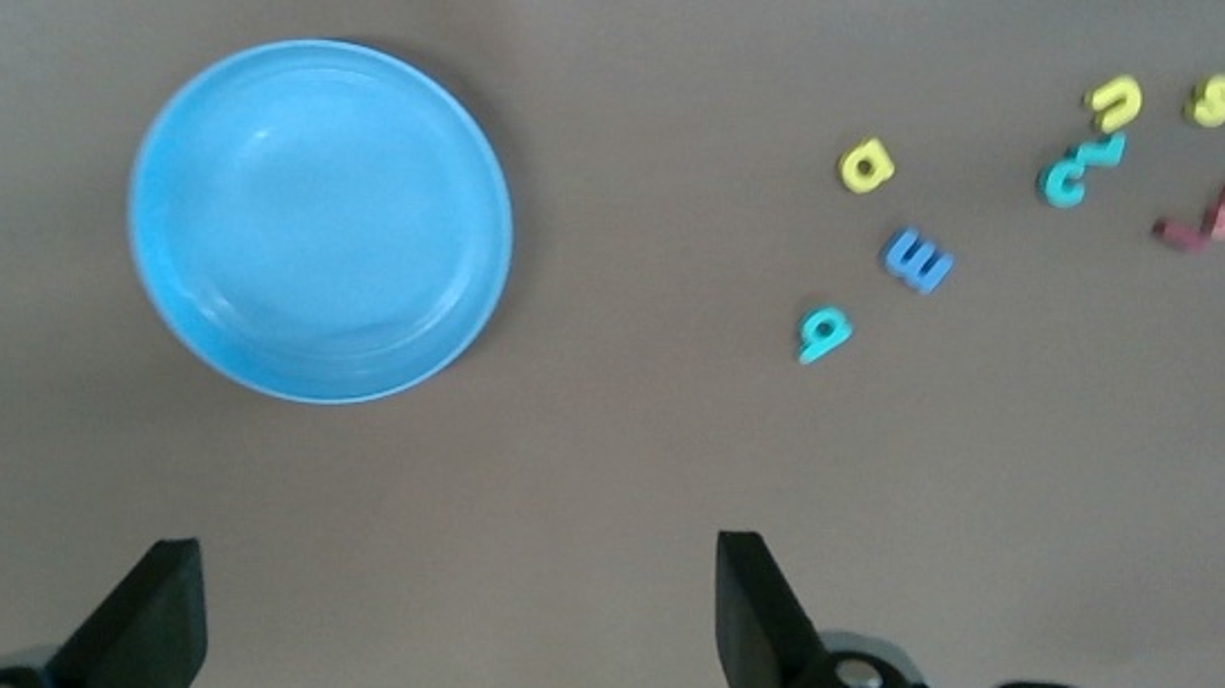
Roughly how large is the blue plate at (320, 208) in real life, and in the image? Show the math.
Actual span ≈ 19.7 cm
Edge pixels: (130, 221), (510, 221)
Apparent span = 510 - 130 = 380 px
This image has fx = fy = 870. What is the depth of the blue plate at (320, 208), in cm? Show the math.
Distance from the camera = focal length * actual span / apparent span = 870 * 19.7 / 380 = 45.1 cm
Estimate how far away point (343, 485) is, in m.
0.518
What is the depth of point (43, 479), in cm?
51.1
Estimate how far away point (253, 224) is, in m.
0.469
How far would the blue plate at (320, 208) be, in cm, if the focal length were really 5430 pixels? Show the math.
Distance from the camera = focal length * actual span / apparent span = 5430 * 19.7 / 380 = 281.5 cm
